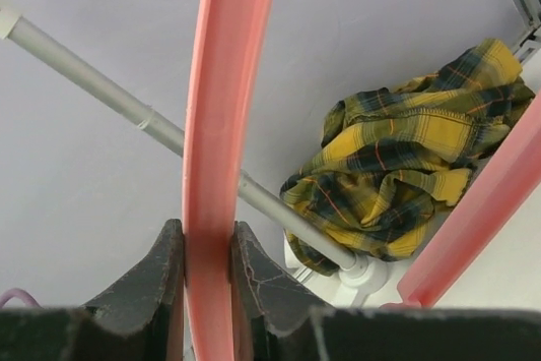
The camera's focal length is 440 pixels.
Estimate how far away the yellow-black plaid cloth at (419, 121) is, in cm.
48.9
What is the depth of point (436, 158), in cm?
48.7
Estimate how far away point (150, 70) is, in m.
0.52
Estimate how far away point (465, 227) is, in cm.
17.3
